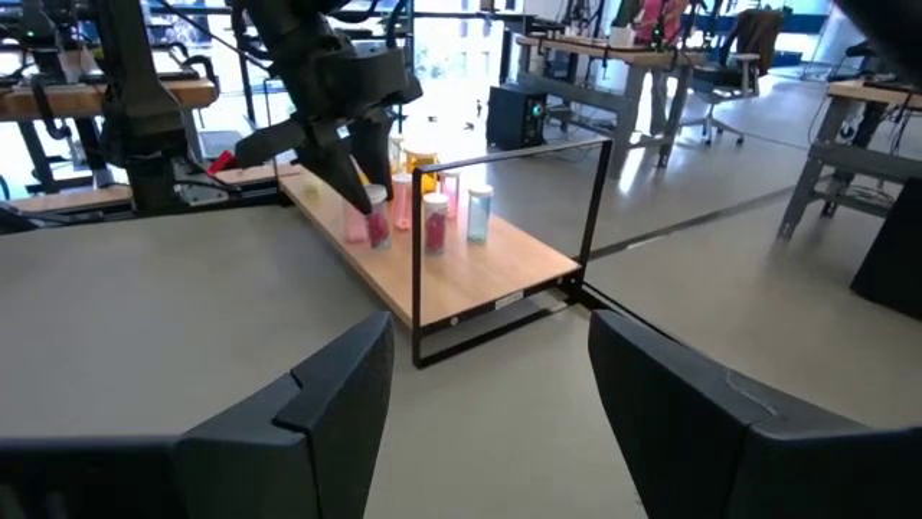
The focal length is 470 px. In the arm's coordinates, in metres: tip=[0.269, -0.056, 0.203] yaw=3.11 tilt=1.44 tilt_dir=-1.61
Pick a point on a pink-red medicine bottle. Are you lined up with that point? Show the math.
Pink-red medicine bottle: pixel (376, 229)
Spot straight below the gripper: below the picture
Gap right in the picture ≈ -0.089 m
Gap up in the picture ≈ 0.360 m
Picture right, in the arm's axes = (cos(yaw), sin(yaw)) = (cos(3.11), sin(3.11)) = (-1.000, 0.032)
Picture up, in the arm's axes = (-sin(yaw), cos(yaw)) = (-0.032, -1.000)
Move = gap right × picture right + gap up × picture up = -0.089 × (-1.000, 0.032) + 0.360 × (-0.032, -1.000) = (0.077, -0.363) m
Goal = tip + move = (0.269, -0.056) + (0.077, -0.363) = (0.346, -0.419) m
Distance to move = √(0.077² + (-0.363)²) = 0.371 m
Lined up (within 0.02 m)? 0.371 ≥ 0.02, so no
